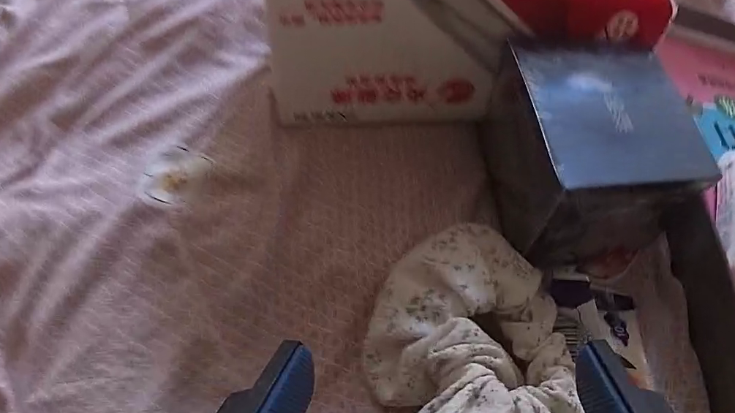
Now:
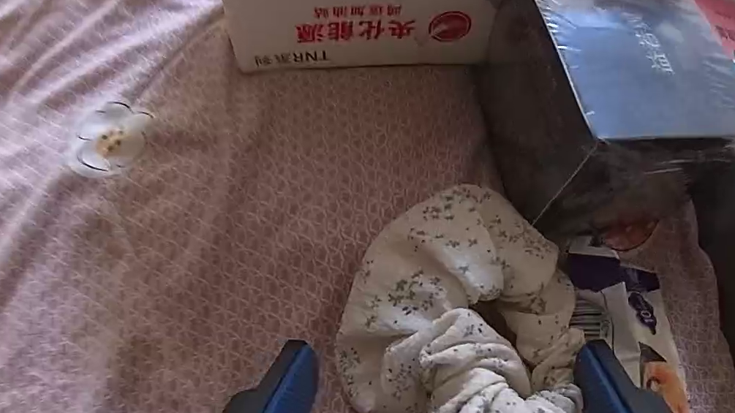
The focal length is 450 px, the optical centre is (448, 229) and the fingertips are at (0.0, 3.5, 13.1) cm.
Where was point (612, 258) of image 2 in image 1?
[583, 281]
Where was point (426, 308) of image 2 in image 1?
[434, 317]
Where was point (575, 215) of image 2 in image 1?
[559, 246]
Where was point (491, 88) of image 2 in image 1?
[491, 141]
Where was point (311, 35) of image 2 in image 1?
[343, 99]
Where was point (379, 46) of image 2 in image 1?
[398, 108]
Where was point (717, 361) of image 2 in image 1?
[687, 370]
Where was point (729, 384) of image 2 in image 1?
[697, 390]
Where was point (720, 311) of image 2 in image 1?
[690, 328]
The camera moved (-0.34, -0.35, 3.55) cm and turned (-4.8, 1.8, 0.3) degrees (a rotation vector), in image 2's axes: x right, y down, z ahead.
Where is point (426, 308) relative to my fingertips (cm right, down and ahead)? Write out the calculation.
Match in image 1: (434, 317)
Lens distortion: small
Without the rotation = (434, 317) rotated by (4.8, -1.8, -0.3) degrees = (420, 279)
Shift in y = 279 - 308 = -29 px
Pixels from centre = 279 - 229 = 50 px
Depth = (focal length × move down - pixels from centre × move ahead) / shift = (450 × (-0.35) - 50 × 3.55) / (-29) = (-157.5 - 177.5) / (-29) = -335 / (-29) = 11.6 cm
Right of the camera = (x - centre x) × depth / focal length = (426 - 448) × 11.6 / 450 = -0.6 cm
Down from the camera = (y - centre y) × depth / focal length = (308 - 229) × 11.6 / 450 = 2.0 cm
From the fingertips = (right, down, depth) - fingertips = (-0.6, 2.0, 11.6) - (0.0, 3.5, 13.1) = (-0.6, -1.5, -1.5) cm
Is that point where the fingertips would close? maybe
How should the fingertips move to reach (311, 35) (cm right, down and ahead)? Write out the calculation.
Match in image 1: (343, 99)
Lens distortion: too large to triangulate
Depth ≈ 14.0 cm
Right of the camera ≈ -4.7 cm
Down from the camera ≈ -6.7 cm
From the fingertips = (right, down, depth) - fingertips = (-4.7, -6.7, 14.0) - (0.0, 3.5, 13.1) = (-4.7, -10.2, 0.9) cm
Is that point where the fingertips would close? no
